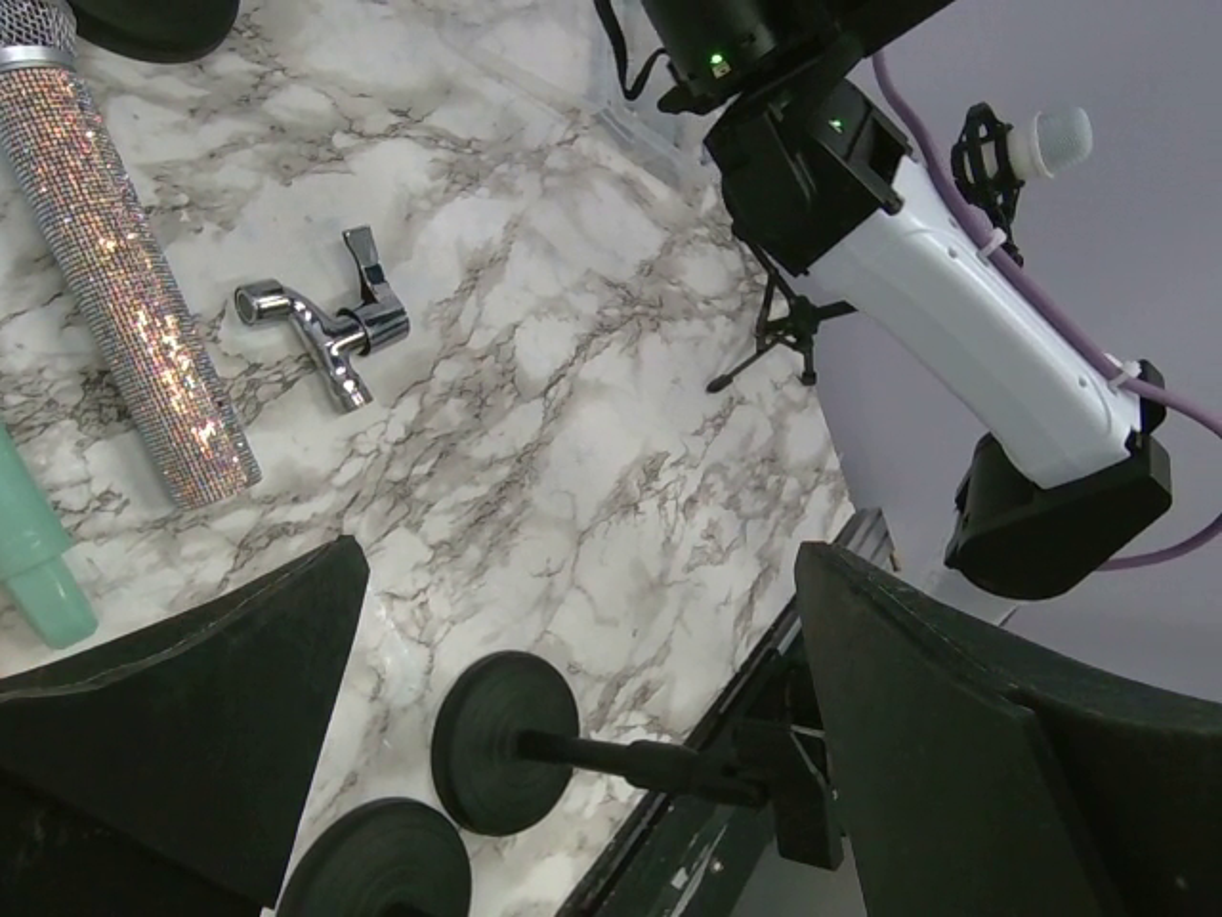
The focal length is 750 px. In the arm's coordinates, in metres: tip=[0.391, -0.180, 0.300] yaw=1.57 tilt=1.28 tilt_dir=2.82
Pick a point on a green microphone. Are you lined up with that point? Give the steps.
Green microphone: at (35, 577)
Going straight down, the gripper lands at: (141, 620)
Gap right in the image ≈ -0.045 m
Gap up in the image ≈ 0.013 m
Image right, in the arm's axes = (cos(yaw), sin(yaw)) = (cos(1.57), sin(1.57)) = (0.001, 1.000)
Image up, in the arm's axes = (-sin(yaw), cos(yaw)) = (-1.000, 0.001)
Move = gap right × image right + gap up × image up = -0.045 × (0.001, 1.000) + 0.013 × (-1.000, 0.001) = (-0.013, -0.045) m
New position = tip + move = (0.391, -0.180) + (-0.013, -0.045) = (0.378, -0.225) m
Length of the move = √((-0.013)² + (-0.045)²) = 0.047 m
Lined up (within 0.02 m)? 0.047 ≥ 0.02, so no
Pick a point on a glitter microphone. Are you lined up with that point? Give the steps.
Glitter microphone: at (58, 144)
Going straight down, the gripper lands at: (141, 620)
Gap right in the image ≈ -0.070 m
Gap up in the image ≈ 0.184 m
Image right, in the arm's axes = (cos(yaw), sin(yaw)) = (cos(1.57), sin(1.57)) = (0.001, 1.000)
Image up, in the arm's axes = (-sin(yaw), cos(yaw)) = (-1.000, 0.001)
Move = gap right × image right + gap up × image up = -0.070 × (0.001, 1.000) + 0.184 × (-1.000, 0.001) = (-0.184, -0.070) m
New position = tip + move = (0.391, -0.180) + (-0.184, -0.070) = (0.207, -0.250) m
Length of the move = √((-0.184)² + (-0.070)²) = 0.197 m
Lined up (within 0.02 m)? 0.197 ≥ 0.02, so no
